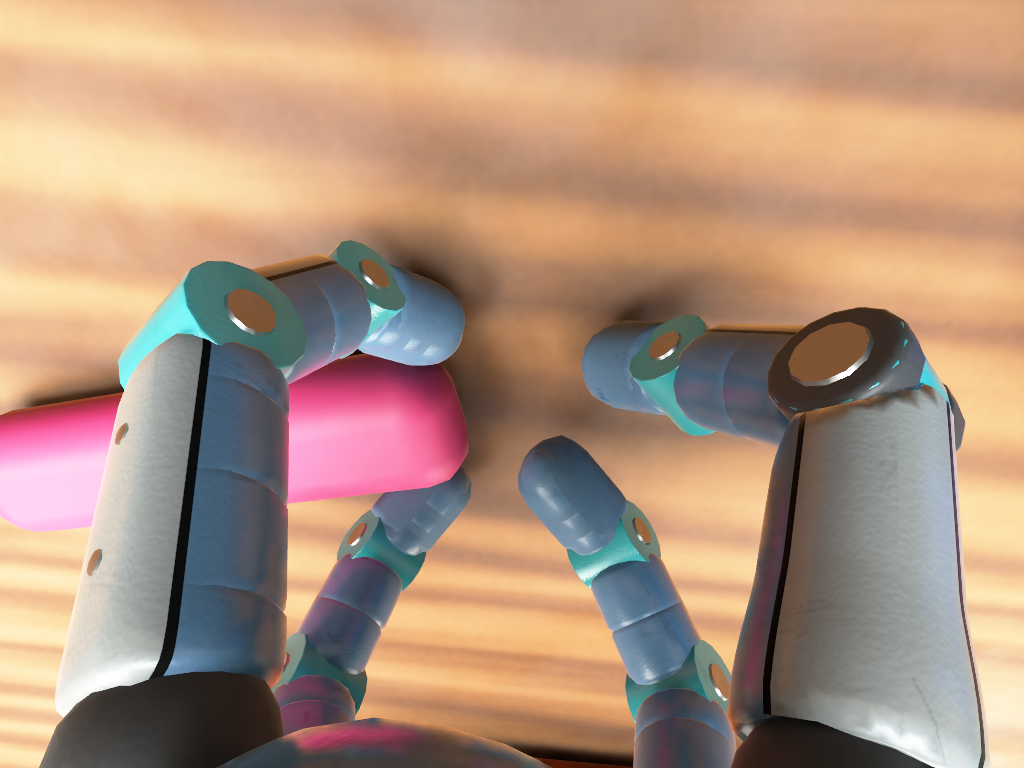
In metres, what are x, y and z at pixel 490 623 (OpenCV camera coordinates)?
(-0.006, 0.069, 0.173)

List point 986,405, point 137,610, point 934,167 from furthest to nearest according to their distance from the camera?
point 986,405
point 934,167
point 137,610

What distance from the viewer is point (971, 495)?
0.442 feet

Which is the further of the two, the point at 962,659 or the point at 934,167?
the point at 934,167

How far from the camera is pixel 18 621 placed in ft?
0.620

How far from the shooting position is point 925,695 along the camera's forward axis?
0.041m

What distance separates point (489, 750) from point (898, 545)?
3.6 centimetres

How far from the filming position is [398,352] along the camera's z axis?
0.102 m

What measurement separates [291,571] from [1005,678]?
0.203 m

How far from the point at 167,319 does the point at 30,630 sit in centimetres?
19.4

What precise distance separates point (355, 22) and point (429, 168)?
0.023 metres

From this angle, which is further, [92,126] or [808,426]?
[92,126]

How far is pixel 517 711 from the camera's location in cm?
19.9

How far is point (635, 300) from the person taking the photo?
0.114 metres

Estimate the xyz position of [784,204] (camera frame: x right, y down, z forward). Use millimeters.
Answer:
(46, -30, 102)

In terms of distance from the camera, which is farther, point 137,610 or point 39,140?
point 39,140

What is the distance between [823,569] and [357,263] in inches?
2.86

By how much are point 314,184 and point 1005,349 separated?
131 millimetres

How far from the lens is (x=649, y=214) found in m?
0.104

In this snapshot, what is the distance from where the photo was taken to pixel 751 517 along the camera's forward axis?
143 mm

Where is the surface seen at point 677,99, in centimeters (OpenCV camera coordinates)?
(2.6, -4.4, 9.4)

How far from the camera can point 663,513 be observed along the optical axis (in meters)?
0.144

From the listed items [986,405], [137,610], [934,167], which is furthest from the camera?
[986,405]
